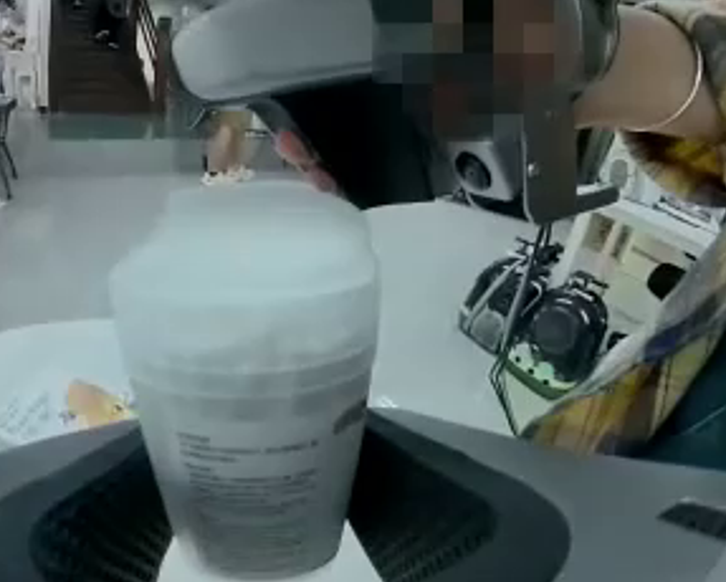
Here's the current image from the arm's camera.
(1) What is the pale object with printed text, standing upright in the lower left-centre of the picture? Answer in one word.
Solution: Cup
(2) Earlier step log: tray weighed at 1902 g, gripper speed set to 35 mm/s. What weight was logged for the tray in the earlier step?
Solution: The tray was logged at 1902 g.
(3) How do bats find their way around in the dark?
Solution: Many bats use echolocation, making calls and listening for the echoes.
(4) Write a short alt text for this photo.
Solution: Close-up of a printed cup near a gripper
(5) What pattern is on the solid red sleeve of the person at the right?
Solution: It isn't solid red; it's yellow plaid.
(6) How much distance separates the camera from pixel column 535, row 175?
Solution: 139 mm.
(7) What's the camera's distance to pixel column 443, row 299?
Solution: 2059 mm.
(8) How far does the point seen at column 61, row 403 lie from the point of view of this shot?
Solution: 246 mm.
